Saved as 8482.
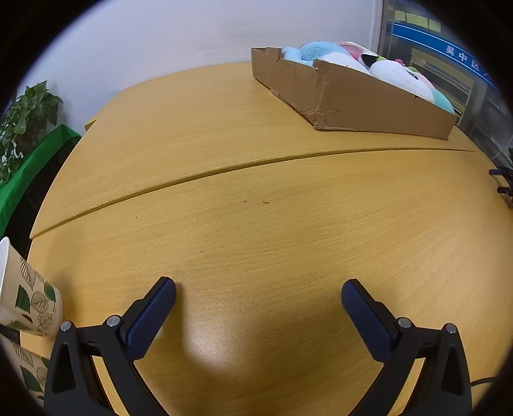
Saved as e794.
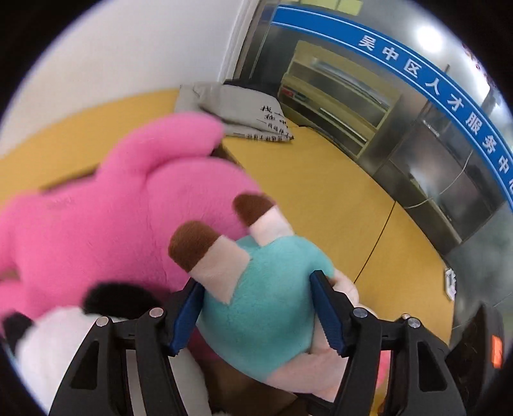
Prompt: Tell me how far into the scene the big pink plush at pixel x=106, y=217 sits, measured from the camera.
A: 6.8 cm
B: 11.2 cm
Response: B

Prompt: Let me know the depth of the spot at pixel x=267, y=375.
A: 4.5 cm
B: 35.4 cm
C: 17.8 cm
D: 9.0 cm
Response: D

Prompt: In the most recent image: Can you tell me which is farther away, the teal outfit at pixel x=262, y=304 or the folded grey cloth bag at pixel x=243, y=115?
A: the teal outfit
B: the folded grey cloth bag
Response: B

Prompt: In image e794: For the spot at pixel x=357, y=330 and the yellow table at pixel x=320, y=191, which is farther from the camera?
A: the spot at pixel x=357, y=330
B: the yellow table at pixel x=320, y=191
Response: B

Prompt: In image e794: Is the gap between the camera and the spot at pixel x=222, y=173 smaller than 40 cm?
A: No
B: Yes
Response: B

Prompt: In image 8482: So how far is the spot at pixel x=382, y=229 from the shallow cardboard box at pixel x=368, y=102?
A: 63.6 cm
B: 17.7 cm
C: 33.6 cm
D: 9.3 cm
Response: B

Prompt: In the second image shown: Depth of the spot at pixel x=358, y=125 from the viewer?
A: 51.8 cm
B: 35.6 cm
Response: A

